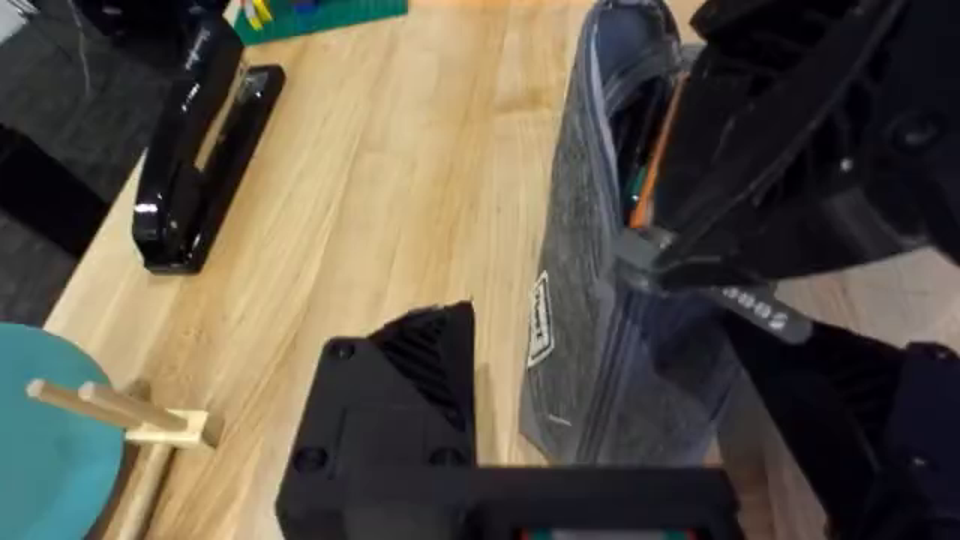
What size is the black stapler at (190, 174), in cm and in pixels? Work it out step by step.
Real span: about 16.8 cm
Opposite edges: (151, 271), (242, 47)
Span in pixels = sqrt((242 - 151)^2 + (271 - 47)^2) = 242 px
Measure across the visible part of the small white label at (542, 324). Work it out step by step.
Real span: about 3.7 cm
Opposite edges: (540, 362), (545, 273)
Span in pixels = sqrt((545 - 540)^2 + (362 - 273)^2) = 89 px
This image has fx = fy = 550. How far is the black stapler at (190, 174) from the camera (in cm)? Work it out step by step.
Depth = focal length * real span / span in pixels = 550 * 16.8 / 242 = 38.2 cm
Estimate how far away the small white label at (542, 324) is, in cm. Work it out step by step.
Depth = focal length * real span / span in pixels = 550 * 3.7 / 89 = 22.9 cm
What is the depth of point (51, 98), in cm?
212.2
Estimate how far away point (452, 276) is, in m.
0.300
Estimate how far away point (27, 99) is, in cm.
215.4
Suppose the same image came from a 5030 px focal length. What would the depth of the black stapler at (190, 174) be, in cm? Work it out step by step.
Depth = focal length * real span / span in pixels = 5030 * 16.8 / 242 = 349.2 cm
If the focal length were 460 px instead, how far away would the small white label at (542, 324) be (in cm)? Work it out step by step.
Depth = focal length * real span / span in pixels = 460 * 3.7 / 89 = 19.1 cm
